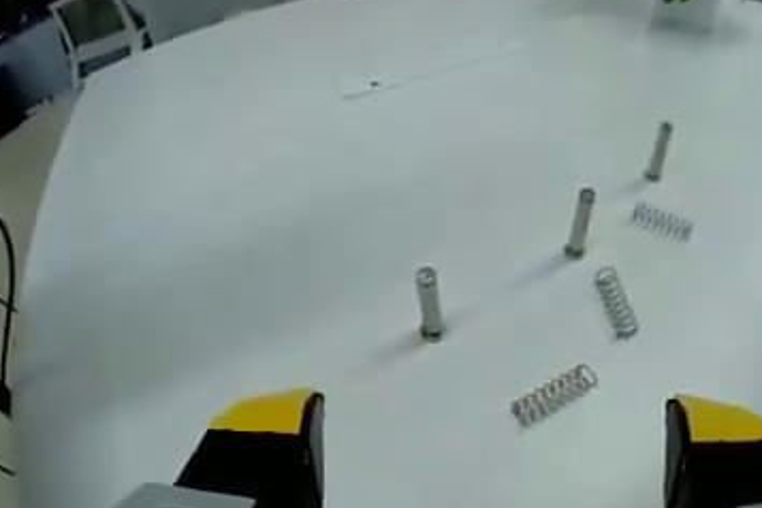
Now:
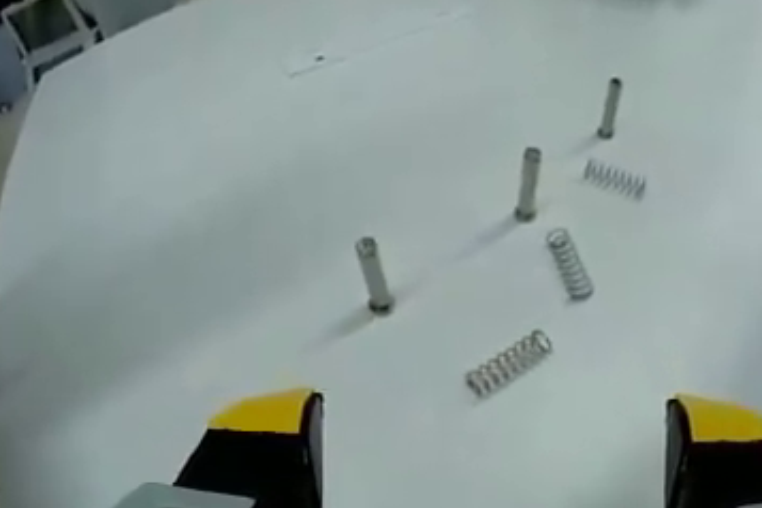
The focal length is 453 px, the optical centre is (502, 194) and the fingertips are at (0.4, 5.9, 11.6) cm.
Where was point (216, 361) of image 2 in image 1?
[259, 376]
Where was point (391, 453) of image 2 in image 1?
[433, 474]
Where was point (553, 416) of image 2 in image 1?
[592, 446]
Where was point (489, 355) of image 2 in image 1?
[536, 385]
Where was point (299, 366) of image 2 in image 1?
[342, 385]
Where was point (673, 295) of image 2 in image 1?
[713, 336]
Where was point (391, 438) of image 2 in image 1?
[434, 460]
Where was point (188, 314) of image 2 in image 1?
[233, 329]
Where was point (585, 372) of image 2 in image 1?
[626, 406]
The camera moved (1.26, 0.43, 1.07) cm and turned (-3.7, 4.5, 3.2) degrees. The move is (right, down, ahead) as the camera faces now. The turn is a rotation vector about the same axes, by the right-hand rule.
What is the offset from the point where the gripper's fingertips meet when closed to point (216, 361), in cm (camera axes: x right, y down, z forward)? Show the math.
Match in image 1: (259, 376)
Lens distortion: too large to triangulate
Estimated depth ≈ 22.7 cm
Right of the camera ≈ -17.8 cm
Down from the camera ≈ 10.4 cm
Offset = (right, down, depth) − fingertips = (-17.8, 10.4, 22.7) − (0.4, 5.9, 11.6) = (-18.2, 4.5, 11.1) cm
If I closed now, would that point be between the fingertips? no
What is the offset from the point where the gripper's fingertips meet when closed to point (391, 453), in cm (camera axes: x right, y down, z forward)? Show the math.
Match in image 1: (433, 474)
Lens distortion: too large to triangulate
Estimated depth ≈ 20.2 cm
Right of the camera ≈ -5.7 cm
Down from the camera ≈ 13.4 cm
Offset = (right, down, depth) − fingertips = (-5.7, 13.4, 20.2) − (0.4, 5.9, 11.6) = (-6.1, 7.5, 8.6) cm
If I closed now, would that point be between the fingertips? no
